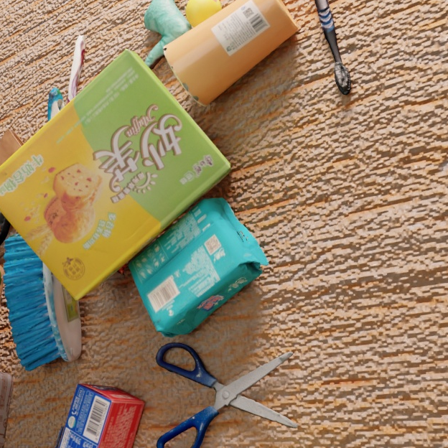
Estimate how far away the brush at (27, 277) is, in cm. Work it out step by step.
Edge pixels: (52, 89), (73, 361)
Real size across the line of sight ≈ 31.4 cm
Size in pixels = √((73 - 52)² + (361 - 89)²) = 273 px
Focal length ≈ 660 px
Distance = focal length × real size / size in pixels = 660 × 31.4 / 273 = 75.9 cm
